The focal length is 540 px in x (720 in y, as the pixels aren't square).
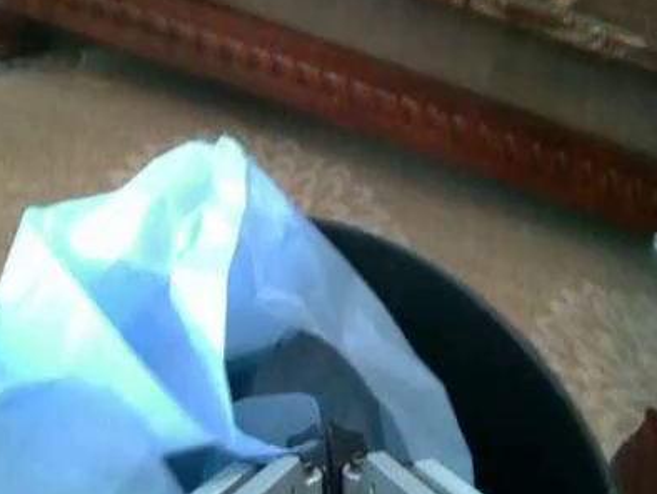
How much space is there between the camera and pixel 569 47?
0.773 metres

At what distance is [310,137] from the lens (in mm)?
961

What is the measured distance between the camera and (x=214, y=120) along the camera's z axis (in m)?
0.918

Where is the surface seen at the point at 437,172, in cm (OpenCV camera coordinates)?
(19.4, -9.9, 99.5)

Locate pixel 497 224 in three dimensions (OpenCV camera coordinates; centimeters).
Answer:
(28.1, -2.8, 93.3)

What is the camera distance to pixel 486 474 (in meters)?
0.300

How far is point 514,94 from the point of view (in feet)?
2.674

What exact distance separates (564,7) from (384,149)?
383 millimetres

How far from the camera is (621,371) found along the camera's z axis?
29.55 inches

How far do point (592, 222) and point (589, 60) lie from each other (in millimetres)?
309

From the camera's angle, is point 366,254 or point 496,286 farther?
point 496,286

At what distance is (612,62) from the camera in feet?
2.548

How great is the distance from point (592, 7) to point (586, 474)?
21.64 inches

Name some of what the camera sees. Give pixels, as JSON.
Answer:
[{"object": "bag", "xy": [134, 342]}]

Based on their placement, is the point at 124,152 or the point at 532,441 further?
the point at 124,152

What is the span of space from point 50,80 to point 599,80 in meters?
0.839

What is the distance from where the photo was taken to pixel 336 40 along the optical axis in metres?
0.802

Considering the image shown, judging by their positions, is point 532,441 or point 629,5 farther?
point 629,5
